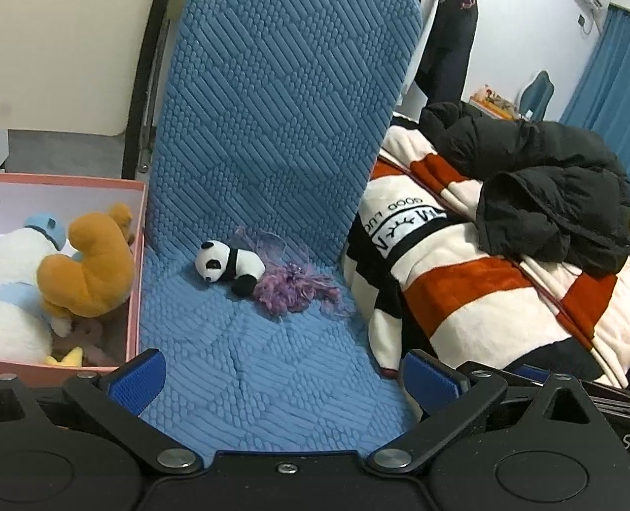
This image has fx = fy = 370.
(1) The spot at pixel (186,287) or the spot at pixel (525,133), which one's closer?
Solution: The spot at pixel (186,287)
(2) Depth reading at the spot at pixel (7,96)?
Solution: 38.7 cm
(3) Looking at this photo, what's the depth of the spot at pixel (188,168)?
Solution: 52.8 cm
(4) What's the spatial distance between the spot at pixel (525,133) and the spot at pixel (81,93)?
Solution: 87.8 cm
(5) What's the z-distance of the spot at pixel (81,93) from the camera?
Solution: 43.6 cm
